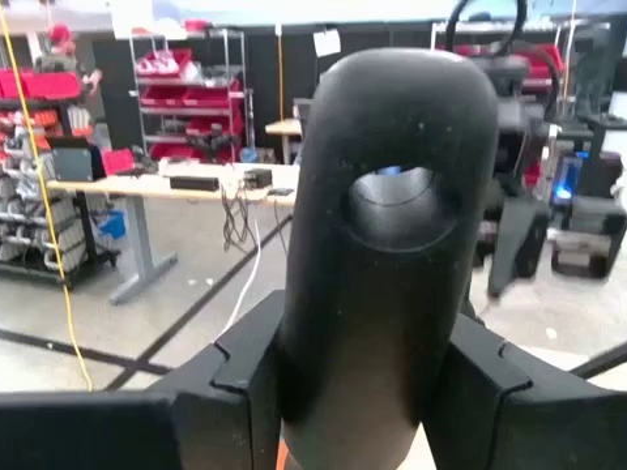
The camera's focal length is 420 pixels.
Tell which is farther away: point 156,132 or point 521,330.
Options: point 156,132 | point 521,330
point 156,132
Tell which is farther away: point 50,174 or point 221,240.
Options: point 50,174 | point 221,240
point 221,240
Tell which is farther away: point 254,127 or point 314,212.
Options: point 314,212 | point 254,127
point 254,127
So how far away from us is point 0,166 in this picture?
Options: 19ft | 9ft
9ft
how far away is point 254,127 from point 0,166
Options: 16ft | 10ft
10ft
